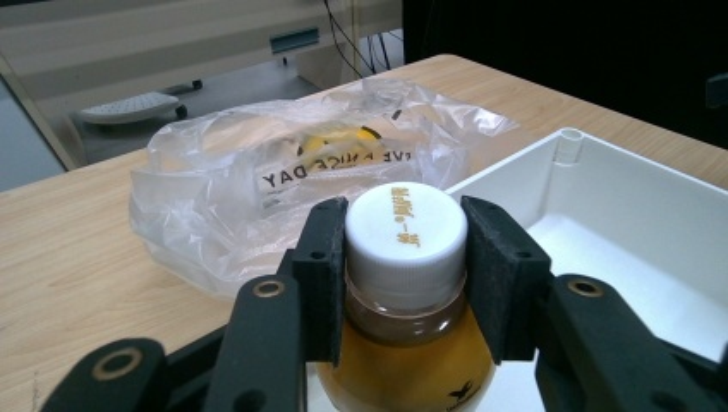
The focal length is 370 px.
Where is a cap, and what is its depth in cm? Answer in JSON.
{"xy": [406, 218], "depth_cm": 9.0}
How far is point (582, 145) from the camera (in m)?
0.300
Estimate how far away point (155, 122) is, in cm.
175.7
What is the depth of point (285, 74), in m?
2.147
